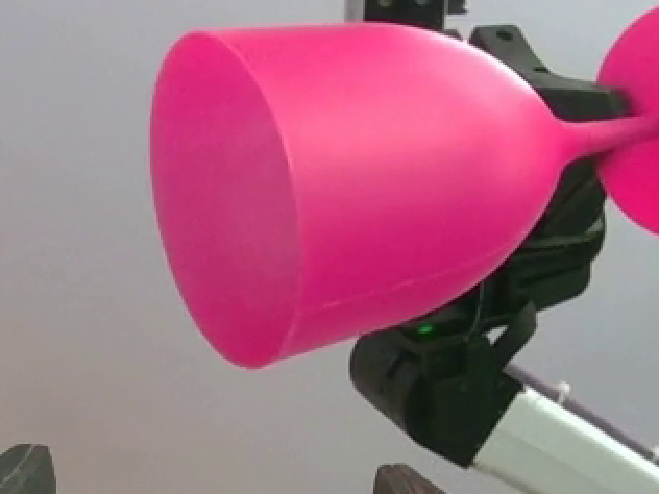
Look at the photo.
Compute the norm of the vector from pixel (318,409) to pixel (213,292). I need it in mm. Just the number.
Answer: 695
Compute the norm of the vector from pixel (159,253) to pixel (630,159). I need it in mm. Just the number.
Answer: 604
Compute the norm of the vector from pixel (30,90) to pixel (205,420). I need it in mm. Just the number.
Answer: 356
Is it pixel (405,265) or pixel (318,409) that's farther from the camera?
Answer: pixel (318,409)
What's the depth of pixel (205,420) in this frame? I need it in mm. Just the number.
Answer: 882
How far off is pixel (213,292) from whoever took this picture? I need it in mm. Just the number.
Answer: 220
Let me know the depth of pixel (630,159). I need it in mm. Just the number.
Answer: 309
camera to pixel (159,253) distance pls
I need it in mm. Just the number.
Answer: 854
